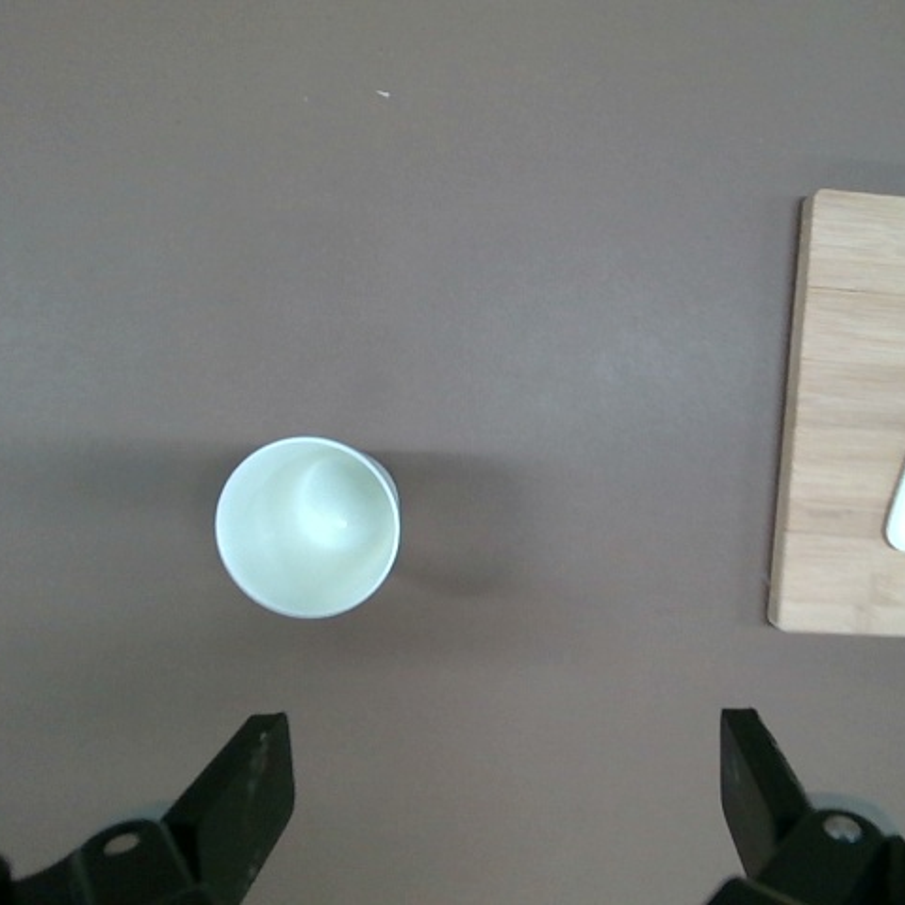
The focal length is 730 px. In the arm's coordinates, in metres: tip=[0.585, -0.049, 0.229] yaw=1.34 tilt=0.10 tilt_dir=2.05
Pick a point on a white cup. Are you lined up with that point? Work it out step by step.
White cup: pixel (308, 519)
Going straight down, the gripper lands at: (498, 544)
Gap right in the image ≈ -0.098 m
Gap up in the image ≈ 0.017 m
Image right, in the arm's axes = (cos(yaw), sin(yaw)) = (cos(1.34), sin(1.34)) = (0.229, 0.973)
Image up, in the arm's axes = (-sin(yaw), cos(yaw)) = (-0.973, 0.229)
Move = gap right × image right + gap up × image up = -0.098 × (0.229, 0.973) + 0.017 × (-0.973, 0.229) = (-0.039, -0.091) m
Goal = tip + move = (0.585, -0.049) + (-0.039, -0.091) = (0.546, -0.140) m
Length of the move = √((-0.039)² + (-0.091)²) = 0.099 m
Lined up (within 0.02 m)? 0.099 ≥ 0.02, so no
